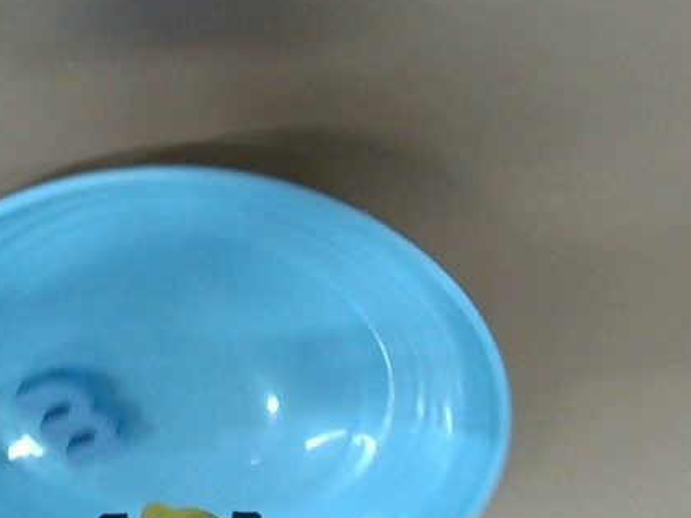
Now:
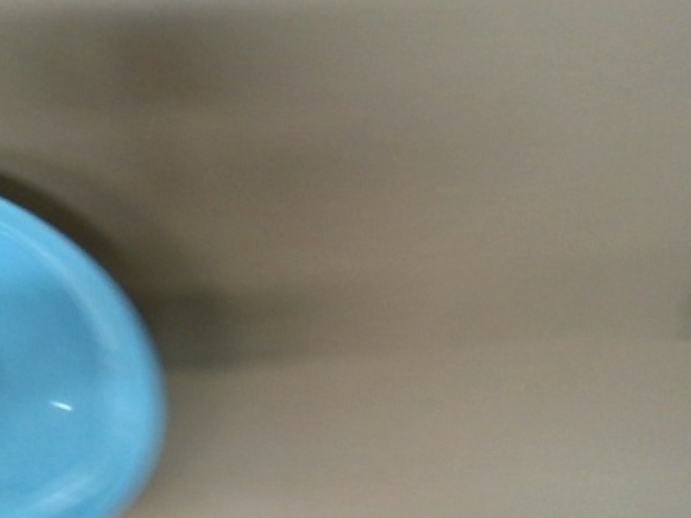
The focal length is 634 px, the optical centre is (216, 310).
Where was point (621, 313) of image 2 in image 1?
out of view
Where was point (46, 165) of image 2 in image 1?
[367, 142]
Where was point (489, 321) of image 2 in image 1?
out of view
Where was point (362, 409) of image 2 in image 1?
out of view
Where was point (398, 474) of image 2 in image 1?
out of view
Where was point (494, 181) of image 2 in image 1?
out of view
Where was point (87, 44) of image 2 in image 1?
out of view
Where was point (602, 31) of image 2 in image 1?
out of view
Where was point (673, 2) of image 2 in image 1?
out of view
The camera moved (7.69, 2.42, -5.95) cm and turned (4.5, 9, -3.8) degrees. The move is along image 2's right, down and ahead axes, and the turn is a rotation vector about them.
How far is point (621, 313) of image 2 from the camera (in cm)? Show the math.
Match in image 1: out of view, so can't triangulate
Depth: about 28.8 cm
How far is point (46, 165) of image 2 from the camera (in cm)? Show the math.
Match in image 1: (367, 142)
Lens distortion: small
Corrected for the turn = (367, 142) rotated by (-4.5, -9, 3.8) degrees = (272, 205)
Shift in x = 272 - 46 = 226 px
Pixels from centre = 272 - 216 = 56 px
Depth = (focal length * move right - pixels from centre * move ahead) / shift = (634 * 7.69 - 56 * (-5.95)) / 226 = (4875.46 - (-333.2)) / 226 = 5208.66 / 226 = 23.0 cm
